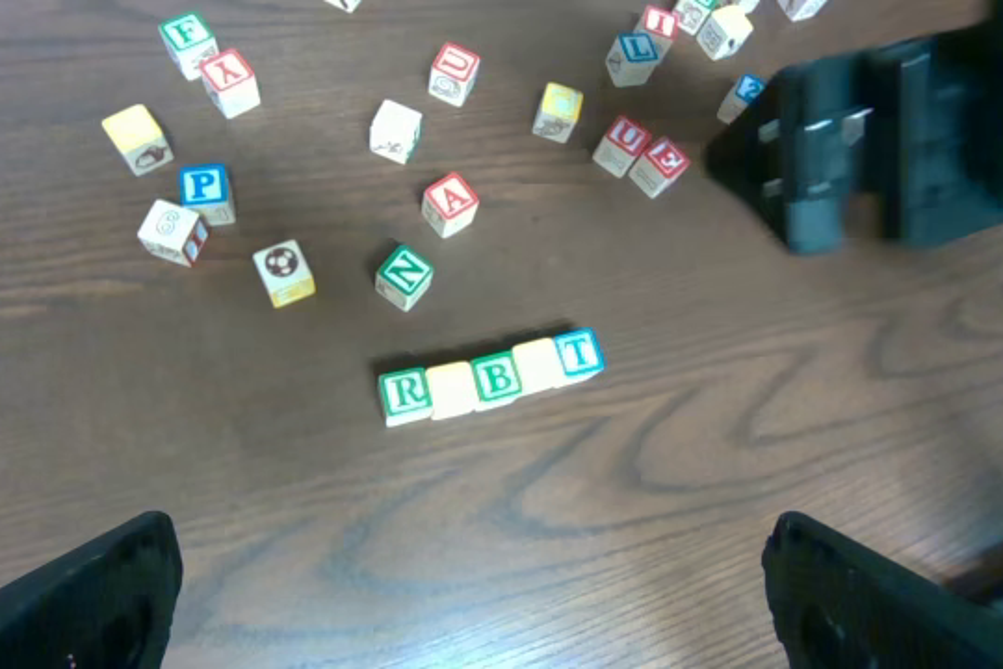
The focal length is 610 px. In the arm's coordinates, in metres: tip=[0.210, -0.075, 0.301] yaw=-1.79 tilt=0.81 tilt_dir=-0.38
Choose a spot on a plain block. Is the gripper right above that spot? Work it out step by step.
Plain block: pixel (283, 268)
Where the gripper would land: (381, 547)
Error right in the picture ≈ -0.077 m
Error up in the picture ≈ 0.174 m
Picture right, in the arm's axes = (cos(yaw), sin(yaw)) = (cos(-1.79), sin(-1.79)) = (-0.217, -0.976)
Picture up, in the arm's axes = (-sin(yaw), cos(yaw)) = (0.976, -0.217)
Move = error right × picture right + error up × picture up = -0.077 × (-0.217, -0.976) + 0.174 × (0.976, -0.217) = (0.187, 0.037) m
Goal = tip + move = (0.210, -0.075) + (0.187, 0.037) = (0.397, -0.038) m
Length of the move = √(0.187² + 0.037²) = 0.191 m
Lined up (within 0.02 m)? 0.191 ≥ 0.02, so no
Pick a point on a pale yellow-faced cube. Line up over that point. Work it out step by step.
Pale yellow-faced cube: pixel (448, 378)
Where the gripper would land: (381, 547)
Error right in the picture ≈ 0.036 m
Error up in the picture ≈ 0.105 m
Picture right, in the arm's axes = (cos(yaw), sin(yaw)) = (cos(-1.79), sin(-1.79)) = (-0.217, -0.976)
Picture up, in the arm's axes = (-sin(yaw), cos(yaw)) = (0.976, -0.217)
Move = error right × picture right + error up × picture up = 0.036 × (-0.217, -0.976) + 0.105 × (0.976, -0.217) = (0.095, -0.058) m
Goal = tip + move = (0.210, -0.075) + (0.095, -0.058) = (0.305, -0.133) m
Length of the move = √(0.095² + (-0.058)²) = 0.111 m
Lined up before moving (within 0.02 m)? 0.111 ≥ 0.02, so no
